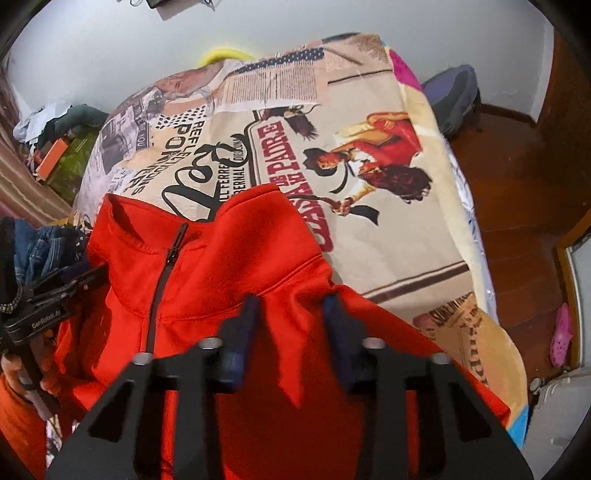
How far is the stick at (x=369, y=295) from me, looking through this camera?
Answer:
This image doesn't seem to have a stick in it.
The backpack at (x=454, y=96) — depth?
Answer:
64.8 cm
Depth reading at point (x=231, y=362)?
Answer:
7.0 cm
